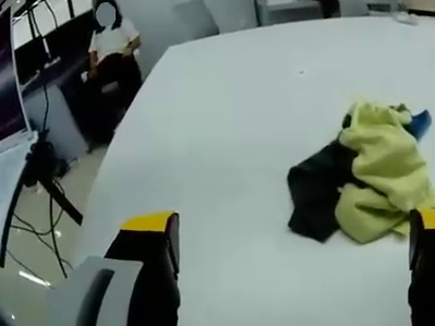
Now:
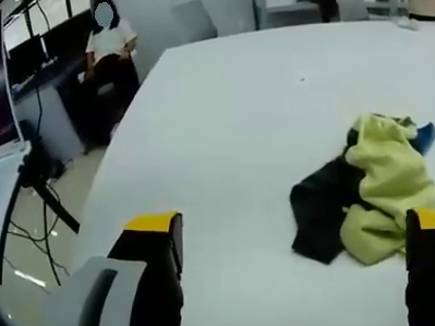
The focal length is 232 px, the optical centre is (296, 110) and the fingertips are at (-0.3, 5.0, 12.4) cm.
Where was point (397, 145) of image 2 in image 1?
[390, 128]
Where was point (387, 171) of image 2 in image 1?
[379, 150]
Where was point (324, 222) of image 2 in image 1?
[320, 204]
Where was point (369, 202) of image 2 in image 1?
[362, 180]
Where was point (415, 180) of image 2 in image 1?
[408, 160]
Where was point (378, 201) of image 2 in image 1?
[371, 179]
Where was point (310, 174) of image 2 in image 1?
[308, 158]
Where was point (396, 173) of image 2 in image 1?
[387, 152]
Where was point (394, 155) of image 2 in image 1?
[385, 135]
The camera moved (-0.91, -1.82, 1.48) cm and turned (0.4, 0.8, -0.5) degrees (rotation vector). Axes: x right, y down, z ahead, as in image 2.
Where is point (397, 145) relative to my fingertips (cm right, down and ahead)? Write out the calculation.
Match in image 1: (390, 128)
Lens distortion: too large to triangulate
Depth ≈ 27.3 cm
Right of the camera ≈ 12.8 cm
Down from the camera ≈ 4.4 cm
From the fingertips = (right, down, depth) - fingertips = (12.8, 4.4, 27.3) - (-0.3, 5.0, 12.4) = (13.1, -0.6, 14.9) cm
Would the fingertips close on that exact spot? no
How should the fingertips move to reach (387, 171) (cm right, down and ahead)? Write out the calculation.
Match in image 1: (379, 150)
Lens distortion: too large to triangulate
Depth ≈ 23.3 cm
Right of the camera ≈ 9.9 cm
Down from the camera ≈ 6.6 cm
From the fingertips = (right, down, depth) - fingertips = (9.9, 6.6, 23.3) - (-0.3, 5.0, 12.4) = (10.2, 1.6, 10.9) cm
Would the fingertips close on that exact spot? no
